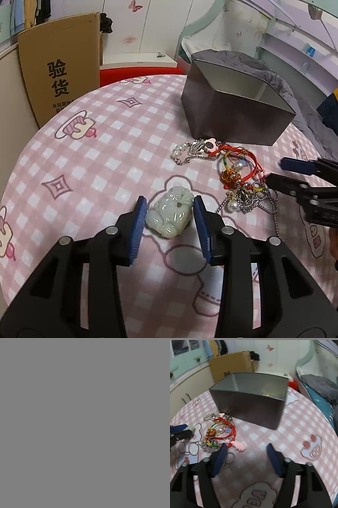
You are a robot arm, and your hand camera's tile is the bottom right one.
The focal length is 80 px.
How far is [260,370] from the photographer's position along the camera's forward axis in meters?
1.27

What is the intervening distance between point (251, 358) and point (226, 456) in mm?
1287

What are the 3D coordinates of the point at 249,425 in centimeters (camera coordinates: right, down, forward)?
(-0.8, 0.4, 15.4)

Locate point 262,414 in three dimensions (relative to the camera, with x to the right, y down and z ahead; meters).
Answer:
(0.013, -0.015, 0.127)

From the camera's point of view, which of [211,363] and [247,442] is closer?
[247,442]

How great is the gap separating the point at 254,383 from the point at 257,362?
1.46 m

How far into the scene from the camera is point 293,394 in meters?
0.21

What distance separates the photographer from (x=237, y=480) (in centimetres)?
9.5

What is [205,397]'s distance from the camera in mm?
234

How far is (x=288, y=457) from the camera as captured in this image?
0.11 m

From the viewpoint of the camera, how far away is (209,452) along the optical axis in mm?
122

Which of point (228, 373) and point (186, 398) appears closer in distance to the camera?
point (186, 398)

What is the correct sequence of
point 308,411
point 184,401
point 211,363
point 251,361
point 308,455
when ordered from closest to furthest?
point 308,455
point 308,411
point 184,401
point 211,363
point 251,361

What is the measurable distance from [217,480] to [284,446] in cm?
12.4

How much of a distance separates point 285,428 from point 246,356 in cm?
95.1

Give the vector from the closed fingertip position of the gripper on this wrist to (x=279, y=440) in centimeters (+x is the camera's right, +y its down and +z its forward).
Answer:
(5.6, -0.8, 0.4)

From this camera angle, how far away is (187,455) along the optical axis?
0.374 ft

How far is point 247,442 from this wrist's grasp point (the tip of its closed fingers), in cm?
0.6

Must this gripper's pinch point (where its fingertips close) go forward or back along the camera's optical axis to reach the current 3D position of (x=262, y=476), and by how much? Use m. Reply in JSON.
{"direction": "back", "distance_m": 0.030}

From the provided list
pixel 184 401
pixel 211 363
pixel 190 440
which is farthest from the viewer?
pixel 211 363

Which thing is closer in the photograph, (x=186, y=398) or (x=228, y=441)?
(x=228, y=441)

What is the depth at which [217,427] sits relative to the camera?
0.15 m

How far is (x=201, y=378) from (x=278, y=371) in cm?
127.8

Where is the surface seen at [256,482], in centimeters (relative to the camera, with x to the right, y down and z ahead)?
(0.6, 8.5, 9.3)

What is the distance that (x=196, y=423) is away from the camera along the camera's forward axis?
165 mm

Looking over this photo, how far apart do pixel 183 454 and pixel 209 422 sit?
0.335ft

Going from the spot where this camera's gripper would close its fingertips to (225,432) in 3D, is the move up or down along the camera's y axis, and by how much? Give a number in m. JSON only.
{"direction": "up", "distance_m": 0.020}
